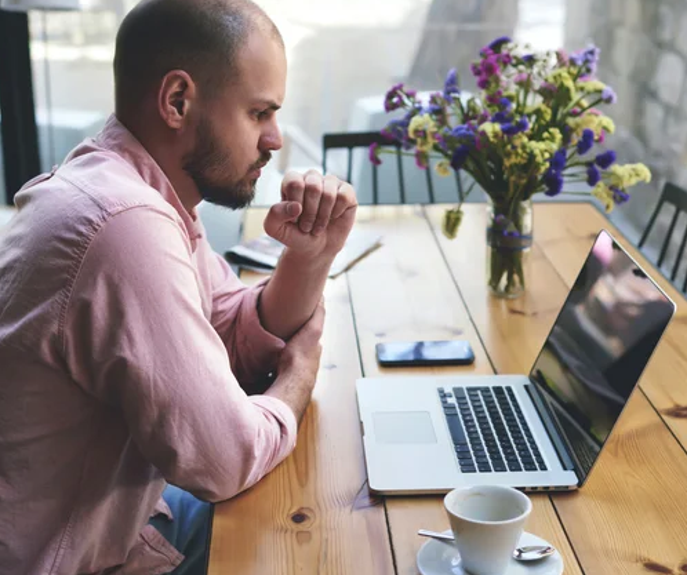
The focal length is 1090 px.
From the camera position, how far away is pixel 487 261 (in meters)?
2.03

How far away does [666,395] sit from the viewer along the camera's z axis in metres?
1.59

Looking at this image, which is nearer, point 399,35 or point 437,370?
point 437,370

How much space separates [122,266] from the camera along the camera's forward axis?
119 cm

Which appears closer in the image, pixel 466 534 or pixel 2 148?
pixel 466 534

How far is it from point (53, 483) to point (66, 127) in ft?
10.7

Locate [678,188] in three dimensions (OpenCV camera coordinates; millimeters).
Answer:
(808, -240, 2622)

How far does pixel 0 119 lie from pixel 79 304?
334 cm

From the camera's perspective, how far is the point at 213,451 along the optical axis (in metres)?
1.23

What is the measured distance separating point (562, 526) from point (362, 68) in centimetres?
329

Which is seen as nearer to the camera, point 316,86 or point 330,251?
point 330,251

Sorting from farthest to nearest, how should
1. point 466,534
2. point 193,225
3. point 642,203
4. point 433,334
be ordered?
point 642,203 > point 433,334 > point 193,225 > point 466,534

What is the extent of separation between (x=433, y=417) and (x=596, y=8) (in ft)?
10.1

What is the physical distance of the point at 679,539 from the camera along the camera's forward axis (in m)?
1.19

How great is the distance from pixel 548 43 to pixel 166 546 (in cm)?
332

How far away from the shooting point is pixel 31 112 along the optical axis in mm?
4309

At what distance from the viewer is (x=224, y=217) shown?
3.43 m

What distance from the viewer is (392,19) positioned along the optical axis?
4.24 meters

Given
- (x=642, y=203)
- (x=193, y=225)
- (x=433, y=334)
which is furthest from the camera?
(x=642, y=203)

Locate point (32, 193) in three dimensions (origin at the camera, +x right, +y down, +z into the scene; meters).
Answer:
(-0.37, -0.11, 1.29)

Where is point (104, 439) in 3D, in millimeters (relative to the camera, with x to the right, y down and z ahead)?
(-284, 180, 1289)

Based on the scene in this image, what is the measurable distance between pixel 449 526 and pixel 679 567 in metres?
0.25

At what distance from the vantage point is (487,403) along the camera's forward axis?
5.02ft
